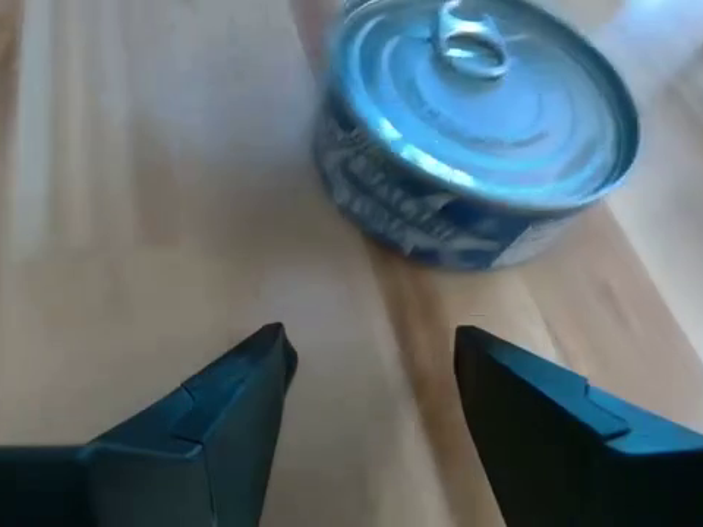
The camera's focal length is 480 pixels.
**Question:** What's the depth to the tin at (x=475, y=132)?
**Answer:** ~0.117 meters

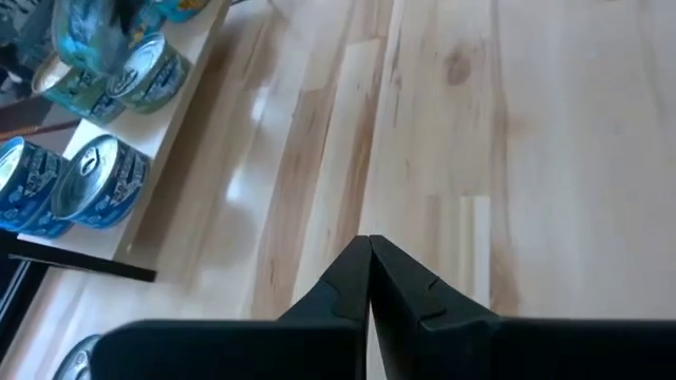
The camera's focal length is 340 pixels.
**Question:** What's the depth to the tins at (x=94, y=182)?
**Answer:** ~0.294 meters

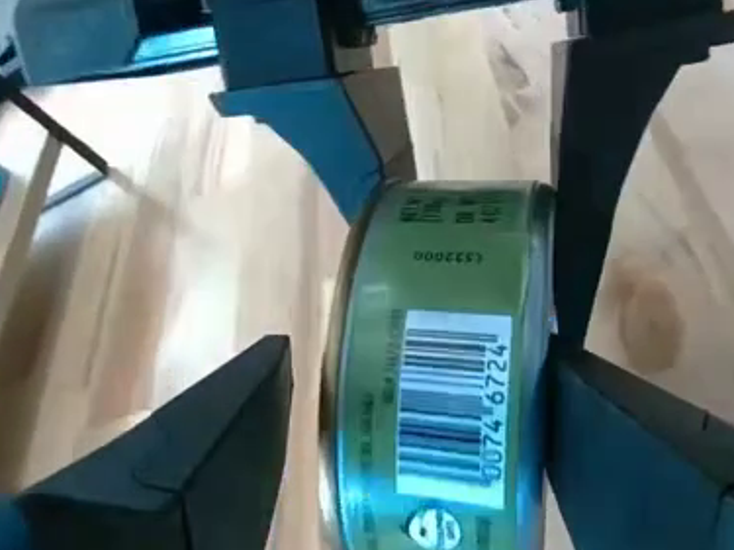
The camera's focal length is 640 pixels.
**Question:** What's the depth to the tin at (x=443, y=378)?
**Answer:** ~0.090 meters

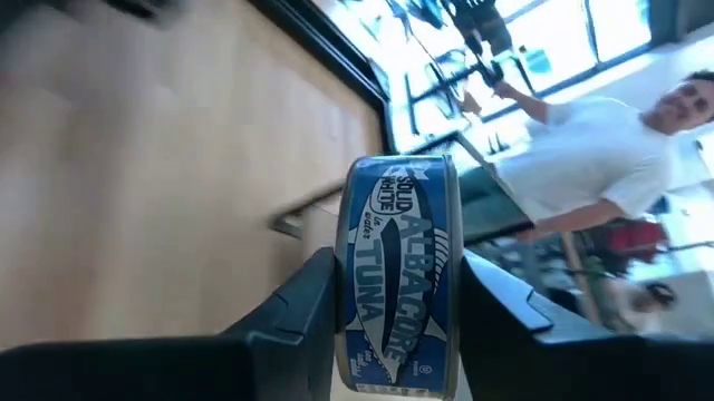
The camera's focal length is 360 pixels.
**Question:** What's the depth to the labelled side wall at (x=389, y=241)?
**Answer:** ~0.089 meters

